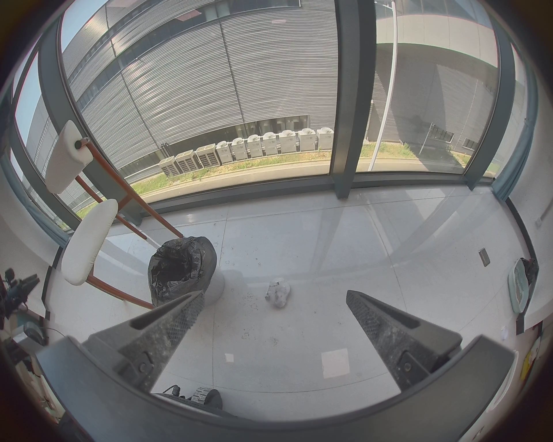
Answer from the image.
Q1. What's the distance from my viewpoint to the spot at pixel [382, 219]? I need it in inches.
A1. The spot at pixel [382, 219] sits about 27.6 inches away.

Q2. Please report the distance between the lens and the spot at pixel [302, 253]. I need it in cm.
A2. Around 65.6 centimeters.

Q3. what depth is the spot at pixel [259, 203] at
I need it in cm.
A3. That's 87.5 centimeters.

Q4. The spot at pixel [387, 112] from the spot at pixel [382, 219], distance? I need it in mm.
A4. I'd say 576 millimeters.

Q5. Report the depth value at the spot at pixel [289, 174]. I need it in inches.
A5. 34.5 inches from the camera.

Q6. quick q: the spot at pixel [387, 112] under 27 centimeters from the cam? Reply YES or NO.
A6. NO.

